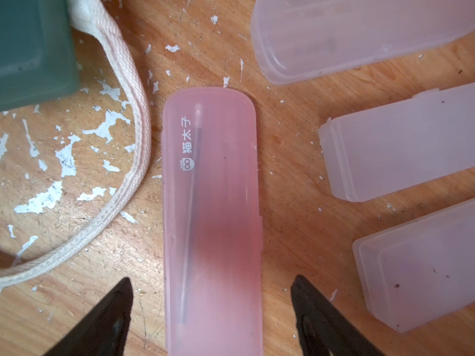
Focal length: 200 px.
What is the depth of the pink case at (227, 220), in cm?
16.8
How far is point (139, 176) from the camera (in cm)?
16.5
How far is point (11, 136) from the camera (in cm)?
15.7
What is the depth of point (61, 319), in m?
0.159
